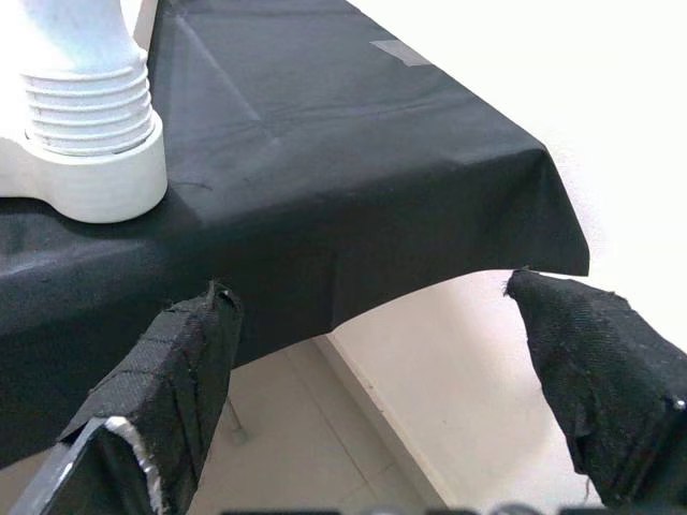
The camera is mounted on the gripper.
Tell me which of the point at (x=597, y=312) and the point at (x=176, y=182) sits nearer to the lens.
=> The point at (x=597, y=312)
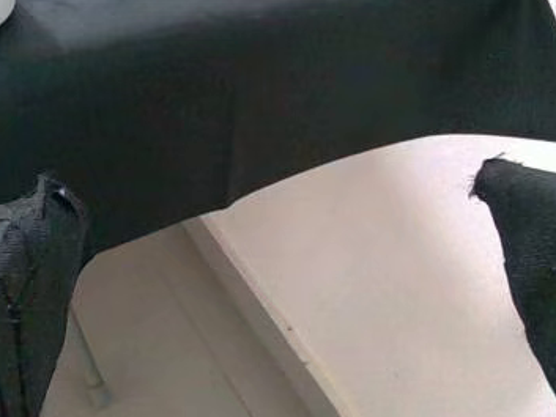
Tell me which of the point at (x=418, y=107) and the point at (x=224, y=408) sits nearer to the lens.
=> The point at (x=418, y=107)
